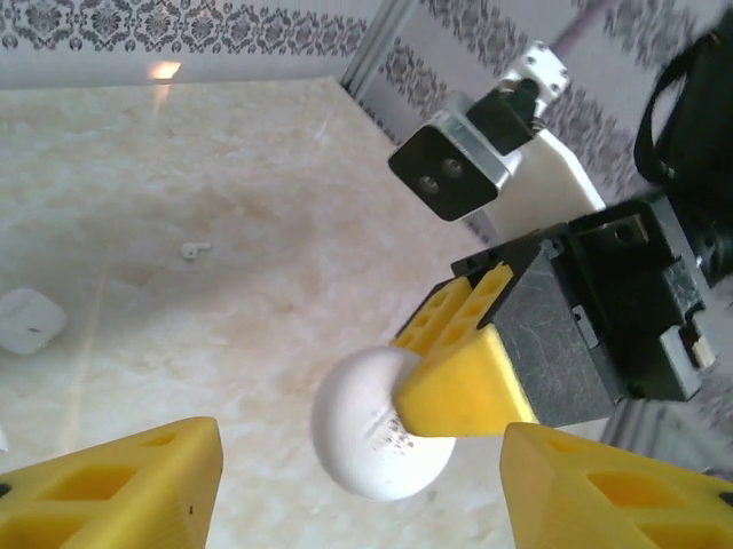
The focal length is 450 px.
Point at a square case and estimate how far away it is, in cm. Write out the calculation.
Location: (25, 319)
Edges: (33, 289), (33, 352)
Span in pixels = 352 - 289 = 63 px
Real span ≈ 4.8 cm
Depth = focal length · real span / span in pixels = 450 · 4.8 / 63 = 34.3 cm
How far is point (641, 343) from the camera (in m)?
0.149
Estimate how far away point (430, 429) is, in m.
0.137
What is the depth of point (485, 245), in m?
0.730
